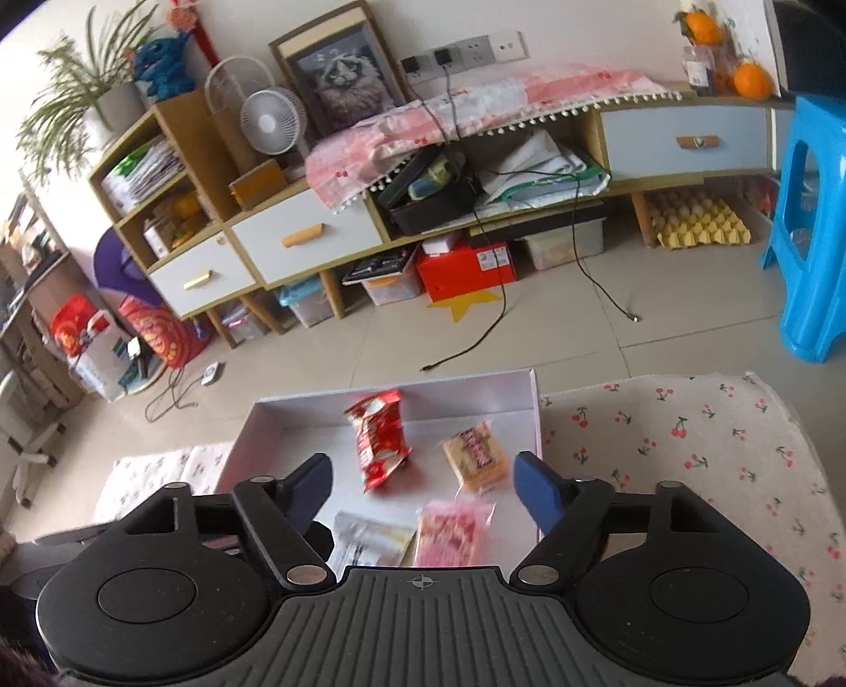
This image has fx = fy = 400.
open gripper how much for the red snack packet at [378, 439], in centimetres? 3.8
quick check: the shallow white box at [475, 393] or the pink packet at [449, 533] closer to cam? pink packet
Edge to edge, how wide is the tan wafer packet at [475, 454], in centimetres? 3.6
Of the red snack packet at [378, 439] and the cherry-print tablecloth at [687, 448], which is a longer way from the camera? red snack packet
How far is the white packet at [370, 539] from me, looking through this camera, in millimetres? 249
